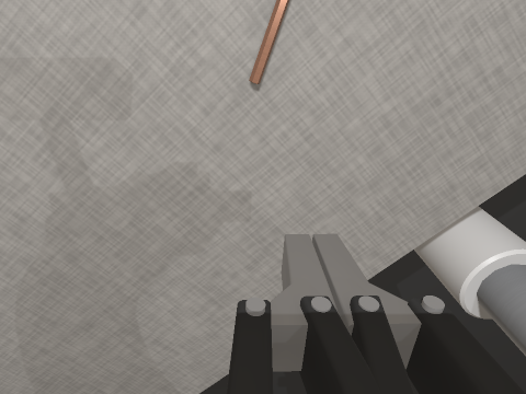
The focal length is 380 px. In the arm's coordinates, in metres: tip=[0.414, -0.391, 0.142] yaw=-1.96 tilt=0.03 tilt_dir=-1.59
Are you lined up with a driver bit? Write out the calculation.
Driver bit: at (269, 41)
Spot straight below the gripper: (246, 102)
Offset right in the image ≈ 0.014 m
Offset up in the image ≈ 0.047 m
Image right, in the arm's axes = (cos(yaw), sin(yaw)) = (cos(-1.96), sin(-1.96)) = (-0.379, -0.925)
Image up, in the arm's axes = (-sin(yaw), cos(yaw)) = (0.925, -0.379)
Move = offset right * image right + offset up * image up = 0.014 * (-0.379, -0.925) + 0.047 * (0.925, -0.379) = (0.038, -0.031) m
Goal = tip + move = (0.414, -0.391) + (0.038, -0.031) = (0.452, -0.422) m
Distance to move = sqrt(0.038^2 + (-0.031)^2) = 0.049 m
Lined up (within 0.02 m)? 0.049 >= 0.02, so no
